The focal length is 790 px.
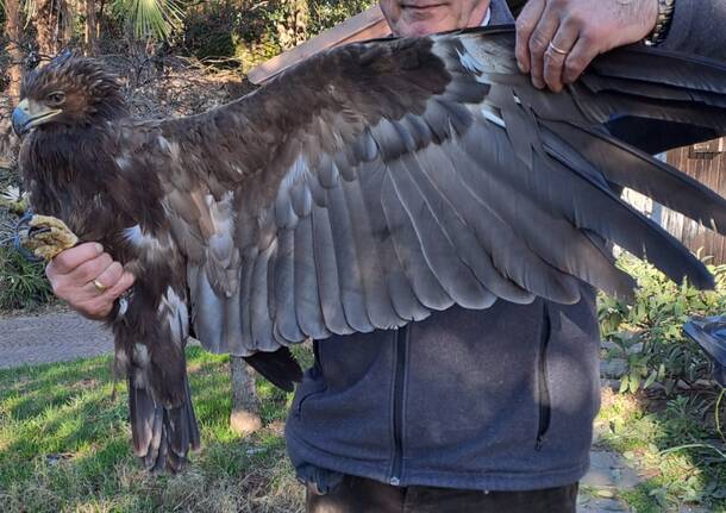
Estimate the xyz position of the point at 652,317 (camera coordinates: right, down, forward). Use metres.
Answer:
(2.18, 0.46, 5.90)

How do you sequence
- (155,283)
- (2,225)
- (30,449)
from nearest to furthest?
1. (155,283)
2. (2,225)
3. (30,449)

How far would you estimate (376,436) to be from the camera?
6.97 feet

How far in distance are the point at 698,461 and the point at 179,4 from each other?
9501 mm

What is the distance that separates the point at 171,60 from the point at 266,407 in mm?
2679

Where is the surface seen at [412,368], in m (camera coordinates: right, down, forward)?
(0.13, 0.30, 2.10)

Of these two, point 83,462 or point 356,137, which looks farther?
point 83,462

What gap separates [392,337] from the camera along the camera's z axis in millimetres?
2137

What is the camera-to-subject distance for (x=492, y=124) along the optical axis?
6.38 ft

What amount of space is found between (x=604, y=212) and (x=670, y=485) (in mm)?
3220

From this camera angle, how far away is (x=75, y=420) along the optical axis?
5.33 metres

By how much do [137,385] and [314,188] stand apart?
0.92 meters

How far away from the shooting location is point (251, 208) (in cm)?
233

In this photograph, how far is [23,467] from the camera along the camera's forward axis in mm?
4539

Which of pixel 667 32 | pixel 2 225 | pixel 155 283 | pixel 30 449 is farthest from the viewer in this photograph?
pixel 30 449

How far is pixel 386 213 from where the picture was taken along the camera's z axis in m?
2.08

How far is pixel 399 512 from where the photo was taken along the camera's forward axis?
2186 millimetres

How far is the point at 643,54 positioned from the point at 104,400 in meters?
5.07

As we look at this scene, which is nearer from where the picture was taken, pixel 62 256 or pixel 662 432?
pixel 62 256

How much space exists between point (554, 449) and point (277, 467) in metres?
2.57

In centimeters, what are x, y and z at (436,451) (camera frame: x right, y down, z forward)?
(19, 52, 209)

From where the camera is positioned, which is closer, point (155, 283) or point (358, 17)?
point (155, 283)

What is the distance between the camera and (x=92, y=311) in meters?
2.31
